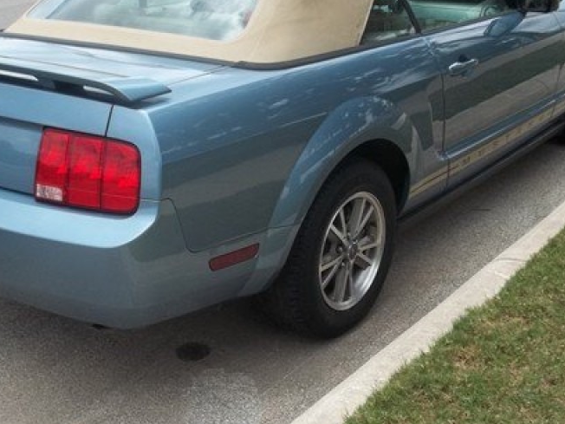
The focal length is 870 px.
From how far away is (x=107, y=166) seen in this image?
2760 millimetres

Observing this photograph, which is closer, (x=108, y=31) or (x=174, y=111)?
(x=174, y=111)

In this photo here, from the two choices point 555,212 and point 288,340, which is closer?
point 288,340

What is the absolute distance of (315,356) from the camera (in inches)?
140

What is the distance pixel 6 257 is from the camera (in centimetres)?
294

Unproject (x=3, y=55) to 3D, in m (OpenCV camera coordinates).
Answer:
(-1.12, -0.63, 3.45)

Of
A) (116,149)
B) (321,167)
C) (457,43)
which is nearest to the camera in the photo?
(116,149)

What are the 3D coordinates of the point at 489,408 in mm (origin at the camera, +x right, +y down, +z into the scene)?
(669, 638, 2889)

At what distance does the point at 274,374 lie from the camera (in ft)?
11.3

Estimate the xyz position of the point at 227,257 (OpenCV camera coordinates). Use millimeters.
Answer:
(-192, 160, 3036)

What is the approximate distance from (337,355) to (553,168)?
269 cm

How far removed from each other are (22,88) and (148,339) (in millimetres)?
1277

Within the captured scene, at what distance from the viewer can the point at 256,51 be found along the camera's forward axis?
3.31 metres

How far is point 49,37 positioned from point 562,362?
8.19ft

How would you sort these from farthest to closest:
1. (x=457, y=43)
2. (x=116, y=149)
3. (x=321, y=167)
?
1. (x=457, y=43)
2. (x=321, y=167)
3. (x=116, y=149)

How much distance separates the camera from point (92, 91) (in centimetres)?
281

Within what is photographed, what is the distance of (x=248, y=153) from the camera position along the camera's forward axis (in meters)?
3.01

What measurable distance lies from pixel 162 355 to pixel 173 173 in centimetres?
111

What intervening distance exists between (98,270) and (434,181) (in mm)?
1892

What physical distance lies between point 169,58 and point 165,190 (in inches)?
32.6

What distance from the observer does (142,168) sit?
8.94 feet

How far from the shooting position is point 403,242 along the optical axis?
183 inches

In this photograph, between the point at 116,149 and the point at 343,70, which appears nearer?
the point at 116,149
